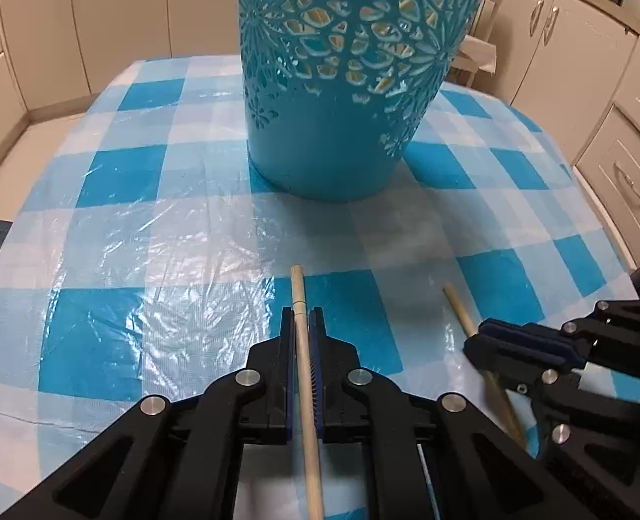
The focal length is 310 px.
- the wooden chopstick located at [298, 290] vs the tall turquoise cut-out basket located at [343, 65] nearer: tall turquoise cut-out basket
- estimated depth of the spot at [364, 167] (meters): 0.160
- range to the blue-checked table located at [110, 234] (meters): 0.141
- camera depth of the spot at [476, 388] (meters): 0.131
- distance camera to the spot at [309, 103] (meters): 0.123
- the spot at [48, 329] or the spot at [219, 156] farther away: spot at [219, 156]
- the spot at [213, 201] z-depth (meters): 0.166
